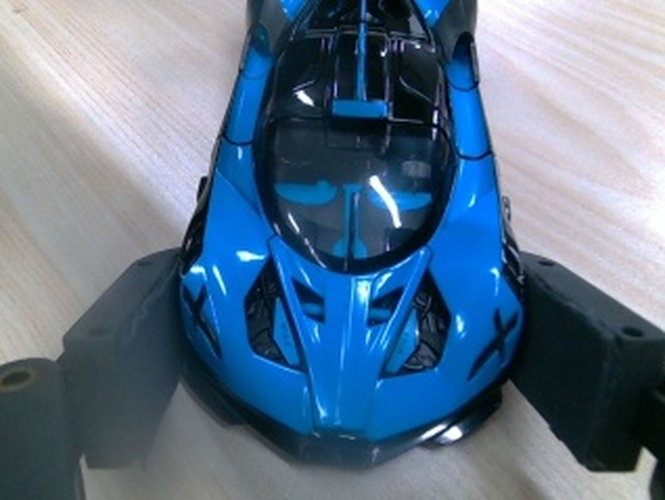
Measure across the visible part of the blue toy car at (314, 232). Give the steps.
Real size ≈ 6.1 cm
Endpoints: (189, 232), (509, 232)
Apparent size = 509 - 189 = 320 px
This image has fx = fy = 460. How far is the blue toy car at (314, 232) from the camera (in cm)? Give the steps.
Distance = focal length * real size / apparent size = 460 * 6.1 / 320 = 8.8 cm
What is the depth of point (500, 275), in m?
0.08
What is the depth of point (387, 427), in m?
0.08
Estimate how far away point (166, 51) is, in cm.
15.9
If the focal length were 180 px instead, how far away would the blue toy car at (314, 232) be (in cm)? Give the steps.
Distance = focal length * real size / apparent size = 180 * 6.1 / 320 = 3.4 cm
